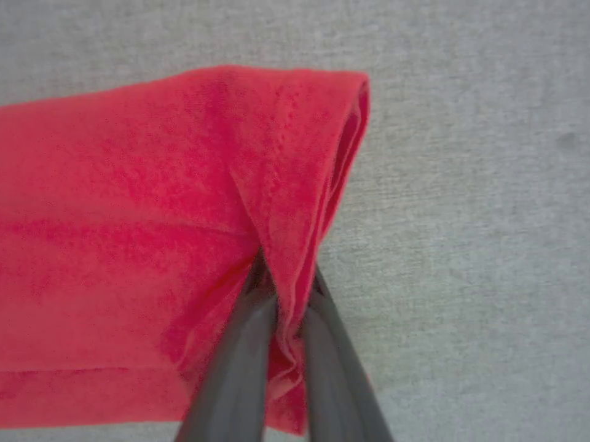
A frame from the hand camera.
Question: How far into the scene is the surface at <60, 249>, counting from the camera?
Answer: Maybe 9.3 centimetres.

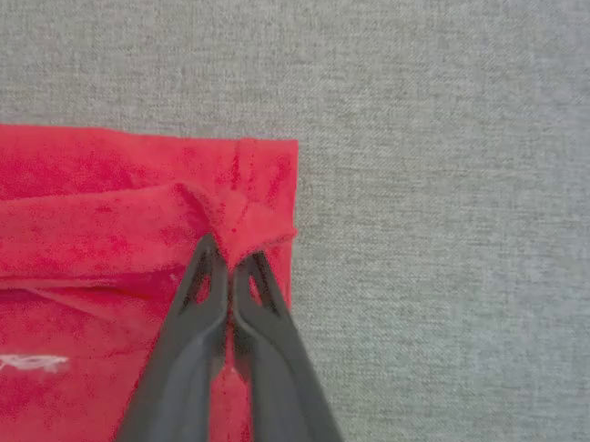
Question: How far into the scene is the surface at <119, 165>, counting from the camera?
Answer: Maybe 12.4 centimetres.

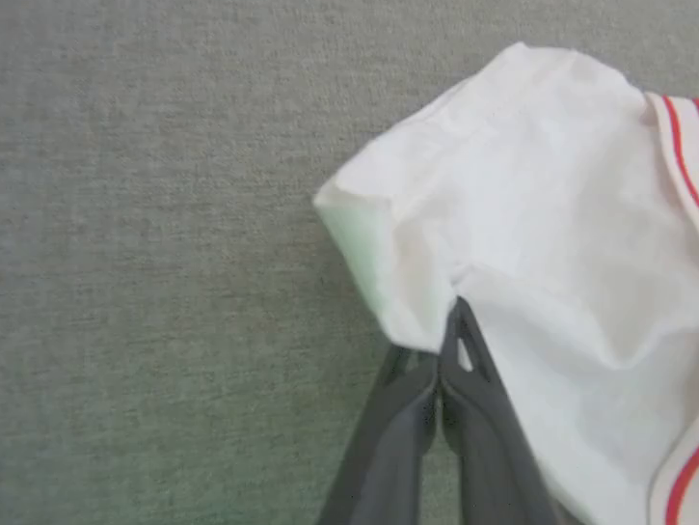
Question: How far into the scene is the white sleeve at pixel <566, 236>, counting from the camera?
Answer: Maybe 14.5 centimetres.

